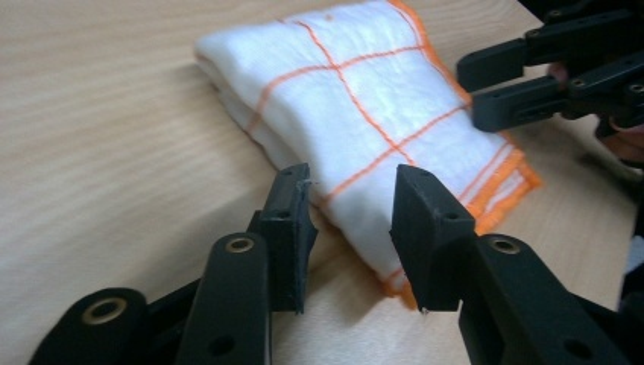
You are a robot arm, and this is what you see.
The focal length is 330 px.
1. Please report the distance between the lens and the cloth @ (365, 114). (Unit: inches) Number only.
5.5
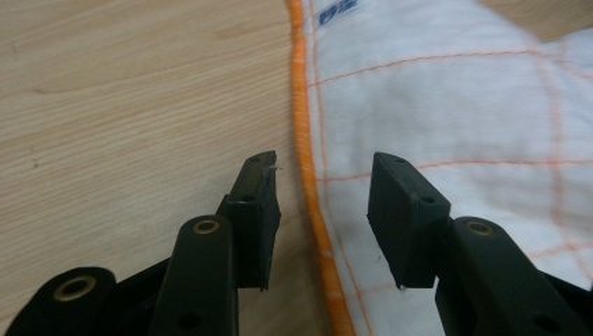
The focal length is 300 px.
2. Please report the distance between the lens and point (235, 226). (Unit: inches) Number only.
2.9
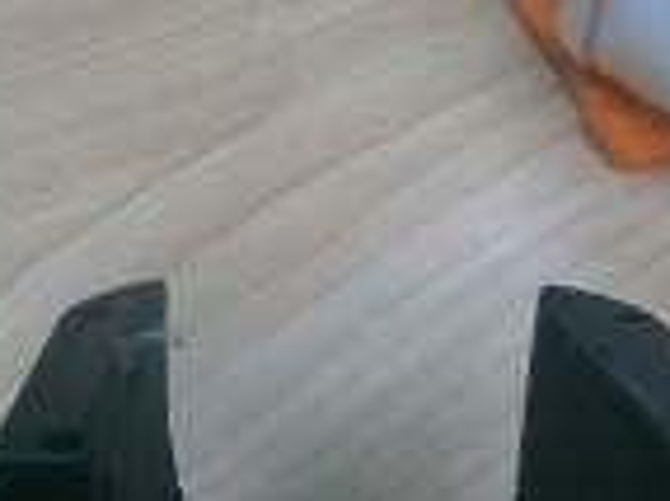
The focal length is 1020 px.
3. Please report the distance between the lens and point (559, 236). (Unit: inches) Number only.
5.9
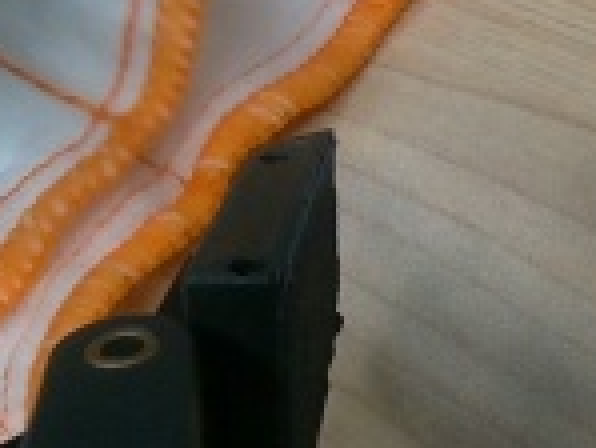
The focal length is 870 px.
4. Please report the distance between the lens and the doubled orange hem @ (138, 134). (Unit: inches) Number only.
5.3
